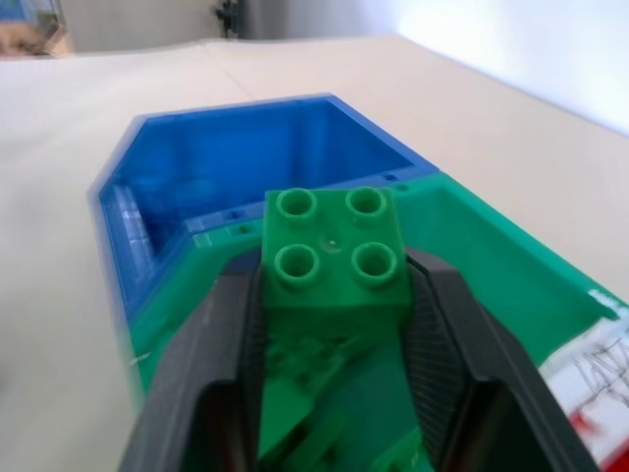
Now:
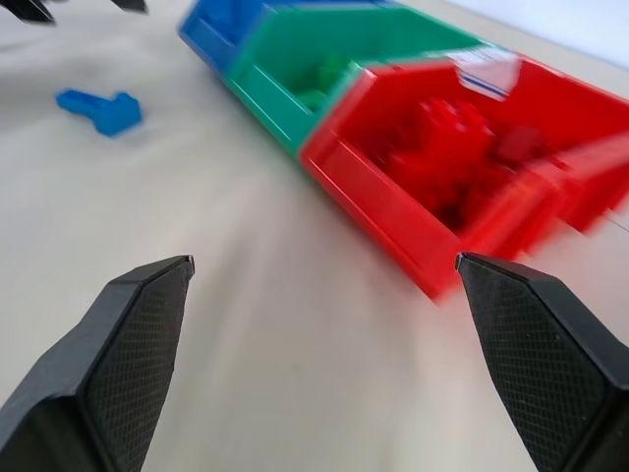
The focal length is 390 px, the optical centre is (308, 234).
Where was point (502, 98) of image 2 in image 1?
out of view
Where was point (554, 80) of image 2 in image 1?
out of view
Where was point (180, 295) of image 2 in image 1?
on the gripper
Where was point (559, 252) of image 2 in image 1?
out of view
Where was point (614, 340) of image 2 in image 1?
on the gripper
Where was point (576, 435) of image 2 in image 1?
on the gripper
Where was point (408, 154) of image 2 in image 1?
out of view
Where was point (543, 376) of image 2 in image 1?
on the gripper
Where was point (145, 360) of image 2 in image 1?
on the gripper
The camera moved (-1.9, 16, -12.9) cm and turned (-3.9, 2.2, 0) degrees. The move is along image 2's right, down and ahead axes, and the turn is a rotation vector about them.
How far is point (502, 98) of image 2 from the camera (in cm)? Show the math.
Same point in image 1: out of view, so can't triangulate
Depth ≈ 27.0 cm
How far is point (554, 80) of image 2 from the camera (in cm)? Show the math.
Same point in image 1: out of view, so can't triangulate
Depth ≈ 25.0 cm
